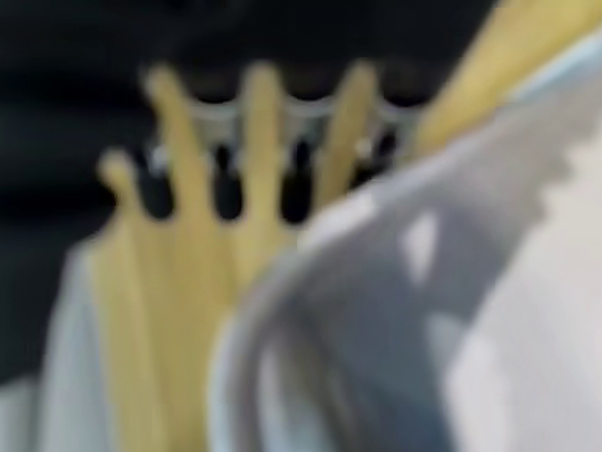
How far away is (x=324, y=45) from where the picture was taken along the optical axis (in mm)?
83

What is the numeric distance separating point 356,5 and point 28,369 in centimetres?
8.1

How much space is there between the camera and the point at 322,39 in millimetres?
82

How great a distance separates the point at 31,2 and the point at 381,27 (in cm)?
4.9

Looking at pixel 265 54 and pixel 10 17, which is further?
pixel 265 54

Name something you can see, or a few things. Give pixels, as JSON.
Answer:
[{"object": "slipper", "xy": [547, 373]}]

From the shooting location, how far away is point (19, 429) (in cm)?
8.8

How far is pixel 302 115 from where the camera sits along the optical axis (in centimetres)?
12.8

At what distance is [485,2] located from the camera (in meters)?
0.081

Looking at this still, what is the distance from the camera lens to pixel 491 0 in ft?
0.267

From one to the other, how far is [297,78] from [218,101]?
0.021 m

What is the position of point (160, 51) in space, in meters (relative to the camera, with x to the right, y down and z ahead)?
(-0.018, -0.021, 0.065)

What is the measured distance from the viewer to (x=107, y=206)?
7.6 cm

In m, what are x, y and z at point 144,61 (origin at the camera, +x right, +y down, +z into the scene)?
(-0.020, -0.020, 0.065)

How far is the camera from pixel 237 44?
7.9cm

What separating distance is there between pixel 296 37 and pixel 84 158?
1.46 inches

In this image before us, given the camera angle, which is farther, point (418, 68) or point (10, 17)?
point (418, 68)
